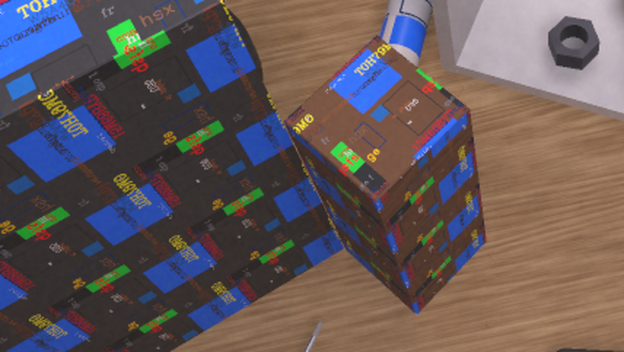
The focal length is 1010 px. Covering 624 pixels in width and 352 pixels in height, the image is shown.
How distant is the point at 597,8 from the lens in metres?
0.72

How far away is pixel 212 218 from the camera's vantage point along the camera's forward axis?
1.881ft

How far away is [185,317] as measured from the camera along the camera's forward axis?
0.66 m

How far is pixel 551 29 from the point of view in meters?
0.70

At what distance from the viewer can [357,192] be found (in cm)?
51.0

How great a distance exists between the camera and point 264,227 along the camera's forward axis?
0.61 m

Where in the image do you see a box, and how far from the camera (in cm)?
(394, 171), 49.9 cm

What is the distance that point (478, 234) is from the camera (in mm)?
654

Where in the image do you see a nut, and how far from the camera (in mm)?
(573, 31), 708 mm

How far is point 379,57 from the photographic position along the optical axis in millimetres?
527
